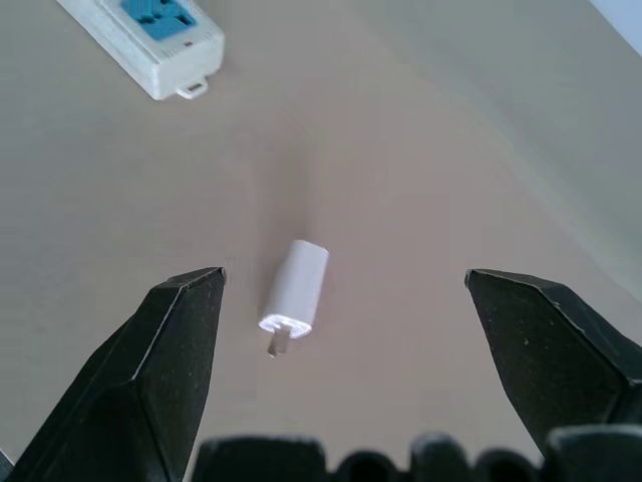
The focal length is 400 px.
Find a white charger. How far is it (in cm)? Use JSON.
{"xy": [291, 310], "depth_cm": 21.9}
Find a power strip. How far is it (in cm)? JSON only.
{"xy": [166, 42], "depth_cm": 23.3}
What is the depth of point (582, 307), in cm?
6.9
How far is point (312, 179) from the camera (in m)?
0.29
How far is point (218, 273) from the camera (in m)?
0.10
